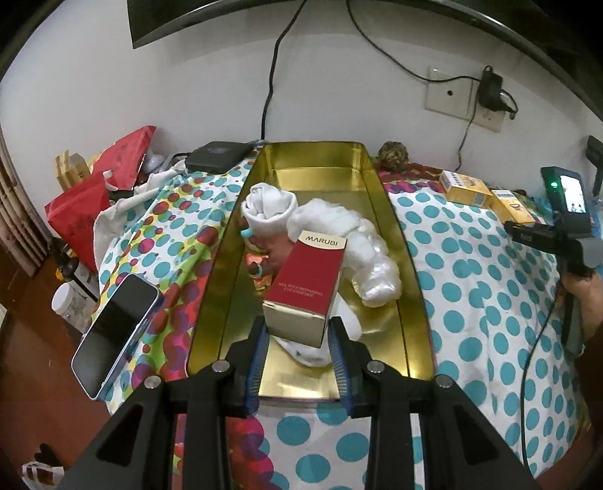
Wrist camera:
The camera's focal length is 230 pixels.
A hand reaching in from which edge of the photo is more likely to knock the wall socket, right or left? right
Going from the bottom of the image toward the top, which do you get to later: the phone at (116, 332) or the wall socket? the wall socket
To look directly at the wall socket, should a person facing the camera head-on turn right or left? left
